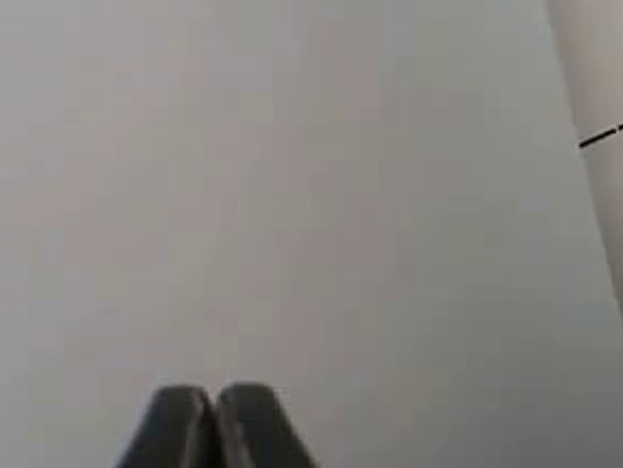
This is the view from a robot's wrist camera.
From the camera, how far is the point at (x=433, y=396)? 1075 millimetres
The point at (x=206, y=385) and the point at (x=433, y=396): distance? 269 millimetres
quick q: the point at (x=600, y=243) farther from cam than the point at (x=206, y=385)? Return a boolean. True
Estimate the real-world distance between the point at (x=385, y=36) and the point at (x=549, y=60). 221 millimetres
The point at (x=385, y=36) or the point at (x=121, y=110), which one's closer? The point at (x=121, y=110)
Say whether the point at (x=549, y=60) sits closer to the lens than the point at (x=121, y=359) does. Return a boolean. False
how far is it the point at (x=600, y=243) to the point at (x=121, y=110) 595 millimetres
